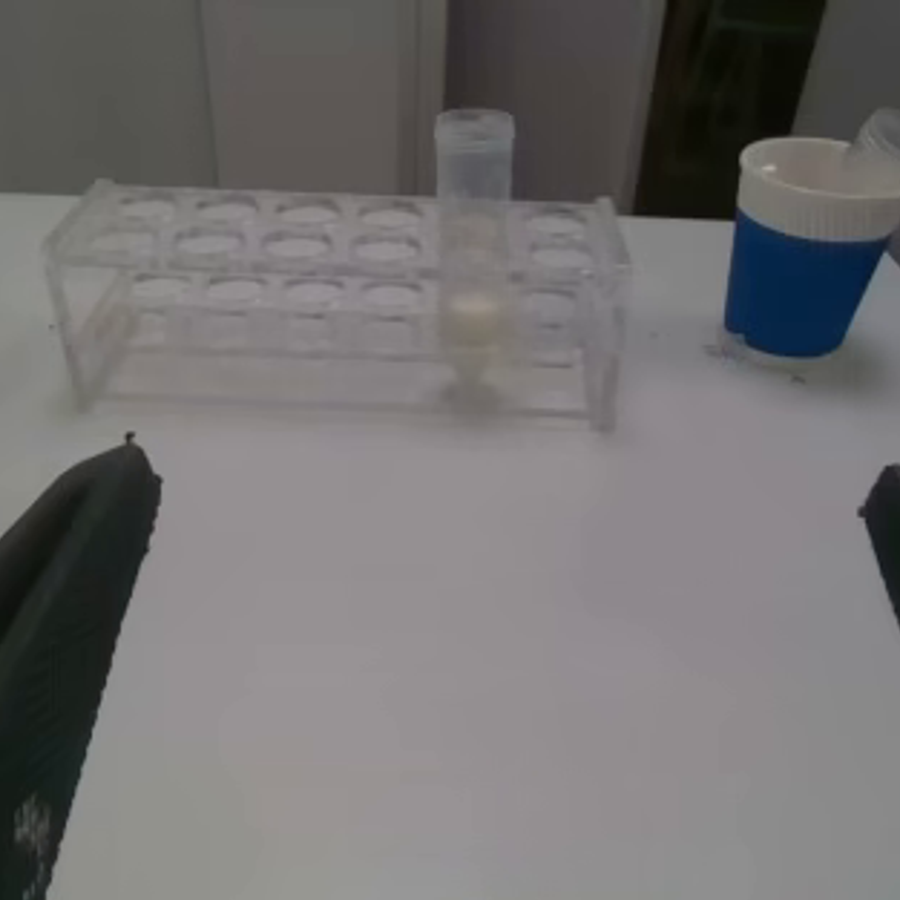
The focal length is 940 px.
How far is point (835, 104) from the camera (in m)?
1.431
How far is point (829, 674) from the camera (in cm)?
30.8
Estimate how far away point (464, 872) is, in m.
0.250
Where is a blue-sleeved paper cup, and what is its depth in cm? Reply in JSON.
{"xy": [815, 231], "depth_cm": 40.5}
